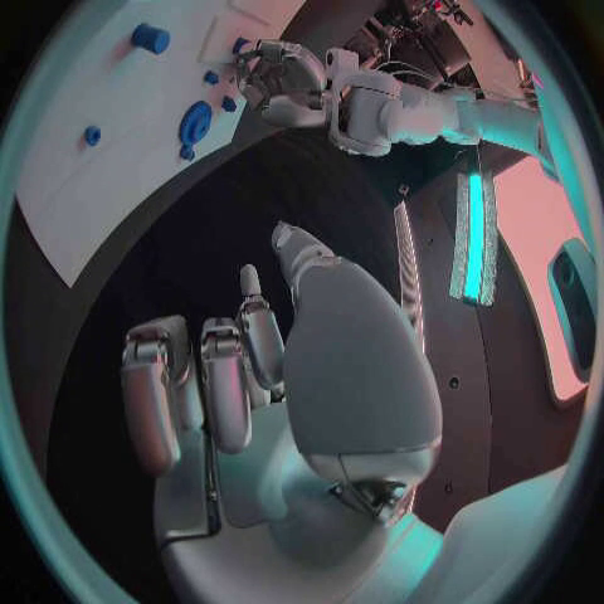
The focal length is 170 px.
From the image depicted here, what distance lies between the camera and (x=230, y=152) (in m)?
0.37

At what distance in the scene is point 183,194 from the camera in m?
0.29

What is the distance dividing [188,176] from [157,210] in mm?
84

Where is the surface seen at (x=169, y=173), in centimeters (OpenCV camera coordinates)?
(-20.5, -16.6, 19.8)

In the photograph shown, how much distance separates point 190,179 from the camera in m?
0.28

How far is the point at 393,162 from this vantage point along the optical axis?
2.16m

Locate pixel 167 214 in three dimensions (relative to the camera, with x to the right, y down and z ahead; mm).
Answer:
(-267, -145, 276)

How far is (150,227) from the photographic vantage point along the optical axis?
24.1 cm

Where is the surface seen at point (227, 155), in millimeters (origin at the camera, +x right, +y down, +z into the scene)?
(-182, -307, 362)

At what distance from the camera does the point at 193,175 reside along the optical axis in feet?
0.93

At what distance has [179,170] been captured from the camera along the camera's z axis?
0.22 m

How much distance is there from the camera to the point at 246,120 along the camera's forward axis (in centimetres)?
31.6

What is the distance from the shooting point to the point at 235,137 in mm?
336
